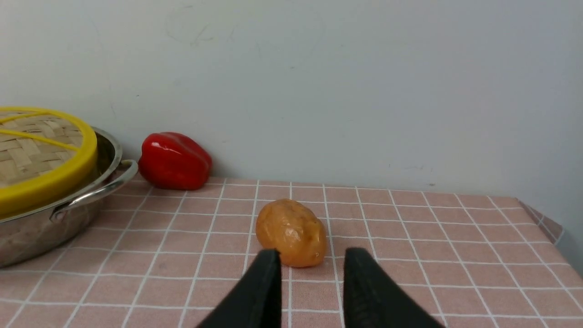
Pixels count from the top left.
Find the distance between the spot at (26, 287) and the camera. Give it in mm. -> It's 403 mm away.
Estimate depth: the spot at (214, 123). Give it in mm. -> Around 585 mm.
which is nearer, the spot at (43, 196) or the spot at (29, 115) -> The spot at (43, 196), I think.
Looking at this photo, would you say the spot at (260, 73) is nearer to the camera than the spot at (304, 259)? True or false? -> False
What's the distance to the spot at (44, 274) from the camera position, in mm? -> 422 mm or so.
